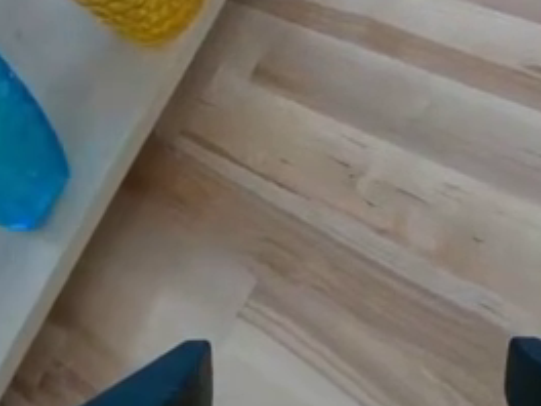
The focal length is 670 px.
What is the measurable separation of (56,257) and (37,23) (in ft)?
0.51

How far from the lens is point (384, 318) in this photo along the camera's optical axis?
1.040 ft

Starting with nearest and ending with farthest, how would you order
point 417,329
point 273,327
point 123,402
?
point 123,402 < point 417,329 < point 273,327

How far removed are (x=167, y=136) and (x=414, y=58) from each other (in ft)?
0.50

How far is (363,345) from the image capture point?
0.32 m

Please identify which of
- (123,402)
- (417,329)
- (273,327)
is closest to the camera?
(123,402)

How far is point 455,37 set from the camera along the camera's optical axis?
0.35 meters

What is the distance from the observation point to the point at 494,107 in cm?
33.3

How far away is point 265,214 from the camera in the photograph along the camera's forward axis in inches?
14.28

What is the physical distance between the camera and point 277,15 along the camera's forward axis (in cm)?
40.7

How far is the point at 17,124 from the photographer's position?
1.029 ft

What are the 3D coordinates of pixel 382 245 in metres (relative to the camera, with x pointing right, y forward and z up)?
(0.056, 0.330, -0.022)

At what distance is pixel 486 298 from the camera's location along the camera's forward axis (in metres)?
0.30

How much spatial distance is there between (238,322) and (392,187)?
0.11 meters

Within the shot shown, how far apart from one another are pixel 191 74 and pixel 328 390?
0.693 ft

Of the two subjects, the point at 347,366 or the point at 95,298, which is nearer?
the point at 347,366

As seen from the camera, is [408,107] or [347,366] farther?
[408,107]

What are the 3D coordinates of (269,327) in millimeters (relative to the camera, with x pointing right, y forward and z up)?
(0, 339, -64)

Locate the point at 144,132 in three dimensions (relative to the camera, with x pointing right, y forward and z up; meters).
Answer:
(-0.067, 0.363, 0.037)

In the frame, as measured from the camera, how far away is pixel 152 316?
368 millimetres

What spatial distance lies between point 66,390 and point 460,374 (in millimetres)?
218

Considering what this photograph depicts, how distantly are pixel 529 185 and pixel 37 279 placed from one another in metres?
0.25
